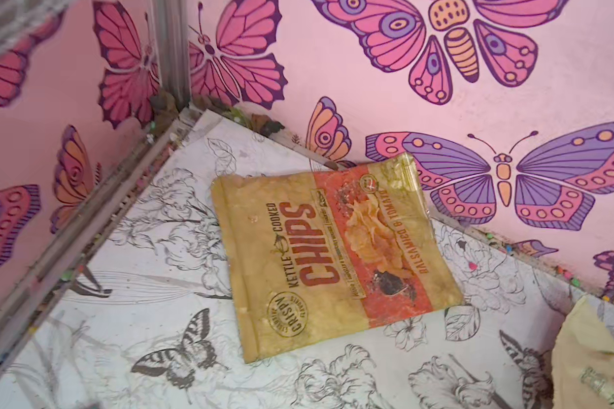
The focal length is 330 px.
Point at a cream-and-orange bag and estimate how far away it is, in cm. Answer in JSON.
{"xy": [334, 258], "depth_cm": 40.6}
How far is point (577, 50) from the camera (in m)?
0.308
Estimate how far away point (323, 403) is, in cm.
34.5
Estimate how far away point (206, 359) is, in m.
0.345
